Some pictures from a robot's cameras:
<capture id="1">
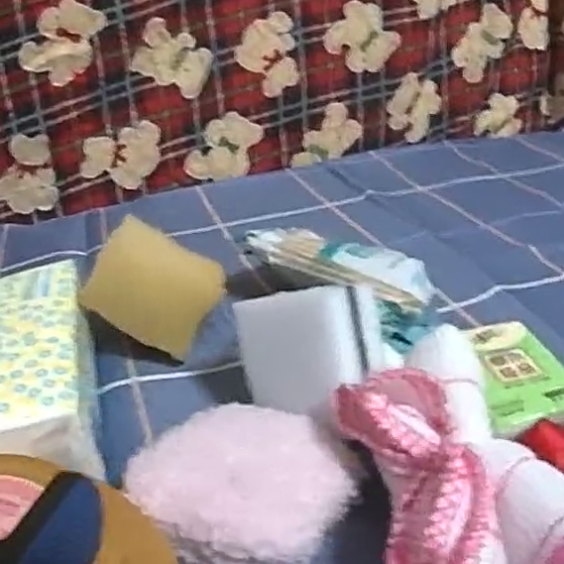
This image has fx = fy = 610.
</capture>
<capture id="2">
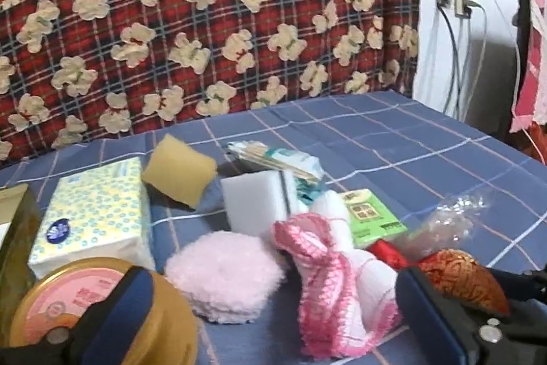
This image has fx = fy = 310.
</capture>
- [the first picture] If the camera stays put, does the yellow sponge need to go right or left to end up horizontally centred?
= right
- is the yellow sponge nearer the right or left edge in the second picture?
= left
